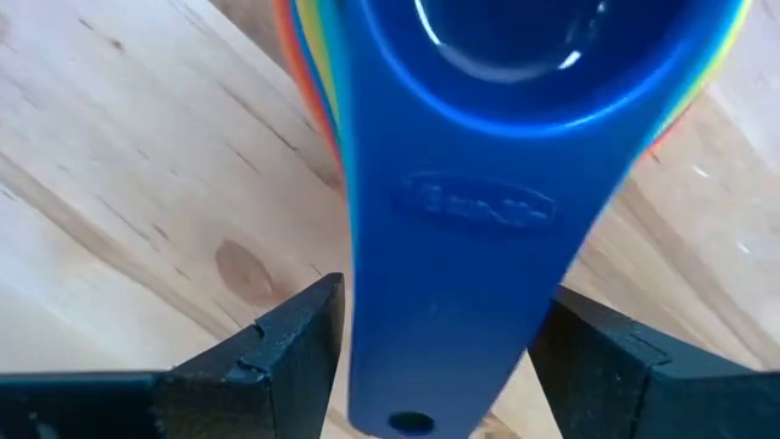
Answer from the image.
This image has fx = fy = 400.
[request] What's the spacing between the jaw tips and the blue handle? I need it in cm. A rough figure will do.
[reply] 5 cm
